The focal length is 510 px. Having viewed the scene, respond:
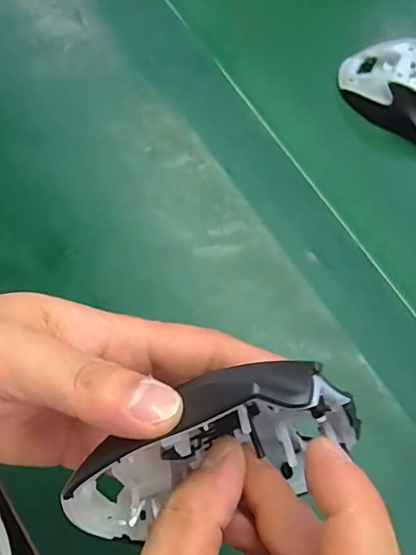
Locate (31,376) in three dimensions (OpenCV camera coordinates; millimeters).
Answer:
(-60, 34, 170)

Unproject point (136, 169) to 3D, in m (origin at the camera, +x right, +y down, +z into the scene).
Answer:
(-0.055, -0.083, 0.398)

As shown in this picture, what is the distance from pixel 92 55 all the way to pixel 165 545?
0.39 m

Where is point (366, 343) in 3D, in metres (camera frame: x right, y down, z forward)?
(0.111, 0.047, 0.356)

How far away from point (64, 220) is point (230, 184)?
12.9 centimetres

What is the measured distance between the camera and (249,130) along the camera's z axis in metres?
0.41

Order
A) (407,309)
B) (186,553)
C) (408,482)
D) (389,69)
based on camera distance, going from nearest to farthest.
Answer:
(186,553) < (408,482) < (407,309) < (389,69)

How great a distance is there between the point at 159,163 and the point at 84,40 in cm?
12.7

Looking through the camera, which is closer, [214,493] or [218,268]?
[214,493]

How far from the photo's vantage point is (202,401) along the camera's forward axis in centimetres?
17.1

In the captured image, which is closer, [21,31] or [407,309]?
[407,309]

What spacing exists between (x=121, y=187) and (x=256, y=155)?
4.21 inches

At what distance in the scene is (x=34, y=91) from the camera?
420mm

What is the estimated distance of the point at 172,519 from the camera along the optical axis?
6.76 inches

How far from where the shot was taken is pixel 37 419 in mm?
218

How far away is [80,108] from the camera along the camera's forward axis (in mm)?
415

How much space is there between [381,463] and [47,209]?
0.979ft

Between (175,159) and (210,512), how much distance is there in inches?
11.38

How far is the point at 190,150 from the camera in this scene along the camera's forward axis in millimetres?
404

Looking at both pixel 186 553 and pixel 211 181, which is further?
pixel 211 181

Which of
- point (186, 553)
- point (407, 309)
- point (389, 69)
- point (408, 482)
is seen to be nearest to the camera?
point (186, 553)

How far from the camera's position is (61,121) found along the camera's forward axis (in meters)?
0.41

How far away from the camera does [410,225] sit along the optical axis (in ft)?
1.34
